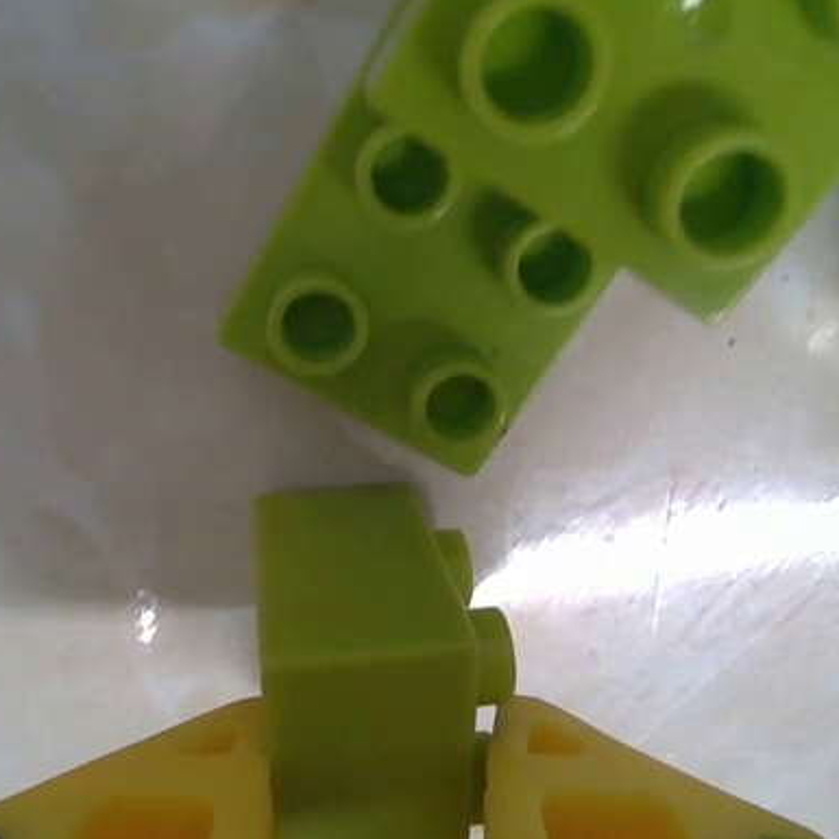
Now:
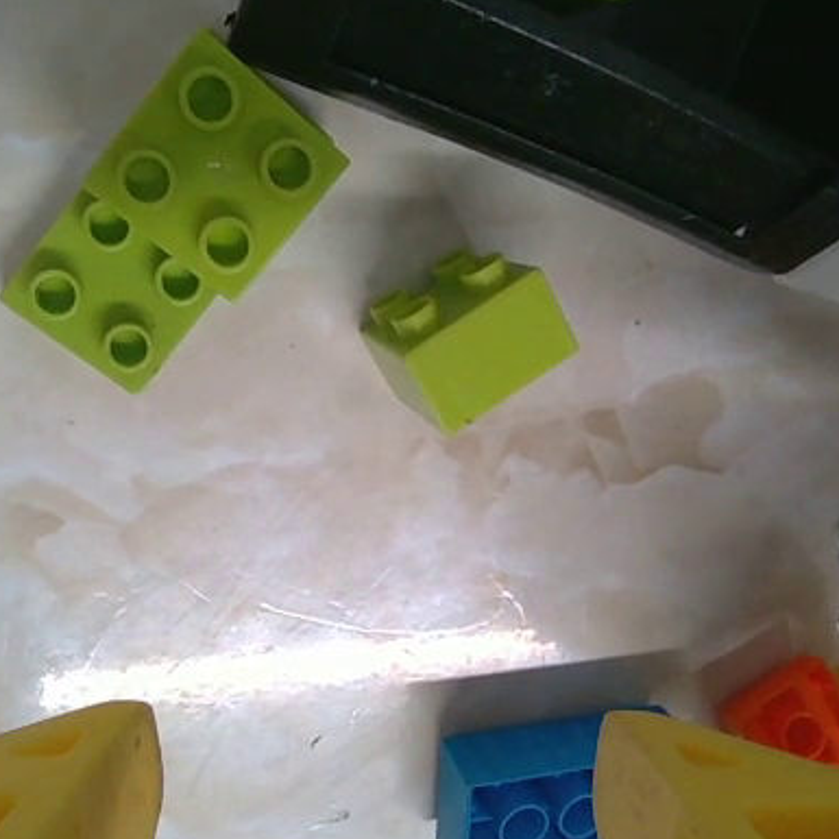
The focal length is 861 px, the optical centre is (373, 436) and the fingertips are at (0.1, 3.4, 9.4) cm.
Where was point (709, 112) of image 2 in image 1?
out of view
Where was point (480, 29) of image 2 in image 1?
out of view
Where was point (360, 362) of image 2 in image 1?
out of view
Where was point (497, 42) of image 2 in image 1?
out of view
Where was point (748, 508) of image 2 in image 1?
out of view
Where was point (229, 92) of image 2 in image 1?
out of view
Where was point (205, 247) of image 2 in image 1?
[676, 212]
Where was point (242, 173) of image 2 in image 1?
[765, 8]
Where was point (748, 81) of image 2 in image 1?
out of view
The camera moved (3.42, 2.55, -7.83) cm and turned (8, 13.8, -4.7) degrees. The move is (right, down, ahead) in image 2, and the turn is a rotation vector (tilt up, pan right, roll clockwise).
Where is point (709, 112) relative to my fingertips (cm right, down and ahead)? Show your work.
Same point in image 1: out of view, so can't triangulate
Depth by eye ≈ 14.7 cm
Right of the camera = (x − centre x) × depth ÷ focal length = (709 − 373) × 14.7 ÷ 861 = 5.7 cm
Down from the camera = (y − centre y) × depth ÷ focal length = (112 − 436) × 14.7 ÷ 861 = -5.5 cm
Offset = (right, down, depth) − fingertips = (5.7, -5.5, 14.7) − (0.1, 3.4, 9.4) = (5.6, -8.9, 5.3) cm
Is that point where the fingertips would close? no
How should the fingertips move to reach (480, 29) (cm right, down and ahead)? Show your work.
Same point in image 1: out of view, so can't triangulate
Depth by eye ≈ 13.5 cm
Right of the camera = (x − centre x) × depth ÷ focal length = (480 − 373) × 13.5 ÷ 861 = 1.7 cm
Down from the camera = (y − centre y) × depth ÷ focal length = (29 − 436) × 13.5 ÷ 861 = -6.4 cm
Offset = (right, down, depth) − fingertips = (1.7, -6.4, 13.5) − (0.1, 3.4, 9.4) = (1.6, -9.8, 4.1) cm
Is that point where the fingertips would close? no
